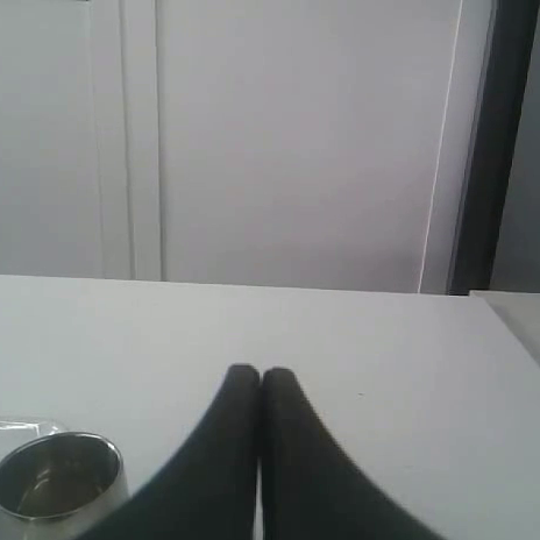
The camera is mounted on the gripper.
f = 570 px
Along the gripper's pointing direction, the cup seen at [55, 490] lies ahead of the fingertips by 165 mm.
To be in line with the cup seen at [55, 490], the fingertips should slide 116 mm to the left.
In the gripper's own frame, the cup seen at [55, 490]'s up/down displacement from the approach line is 173 mm down.
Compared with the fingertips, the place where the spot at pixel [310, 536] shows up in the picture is lower.
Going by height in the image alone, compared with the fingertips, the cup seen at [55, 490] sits lower.
